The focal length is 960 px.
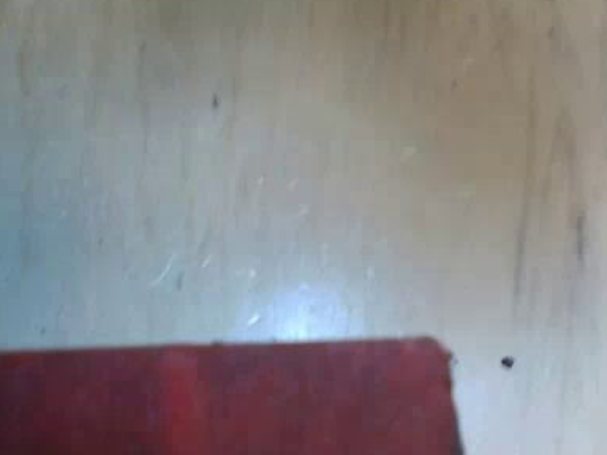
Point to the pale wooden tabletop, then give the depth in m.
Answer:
(372, 136), 0.292 m

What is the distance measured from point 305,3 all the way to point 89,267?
4.11 inches

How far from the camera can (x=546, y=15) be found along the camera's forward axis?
30.8cm

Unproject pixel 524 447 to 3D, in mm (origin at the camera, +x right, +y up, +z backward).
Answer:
(64, -64, -272)

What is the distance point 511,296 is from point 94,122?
0.133 metres

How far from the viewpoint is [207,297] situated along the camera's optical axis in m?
0.275

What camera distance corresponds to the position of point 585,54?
0.306m

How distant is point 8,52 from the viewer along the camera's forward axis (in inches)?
11.34

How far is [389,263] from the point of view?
0.283 m

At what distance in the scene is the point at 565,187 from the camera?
0.294 m

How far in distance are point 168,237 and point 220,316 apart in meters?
0.028

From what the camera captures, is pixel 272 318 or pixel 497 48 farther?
pixel 497 48

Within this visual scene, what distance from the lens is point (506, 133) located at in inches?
11.68

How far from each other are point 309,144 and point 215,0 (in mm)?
52

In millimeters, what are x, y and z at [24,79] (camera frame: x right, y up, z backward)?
(-80, 42, -286)

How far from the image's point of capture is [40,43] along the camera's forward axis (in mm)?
290

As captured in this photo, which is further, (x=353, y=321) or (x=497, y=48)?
(x=497, y=48)
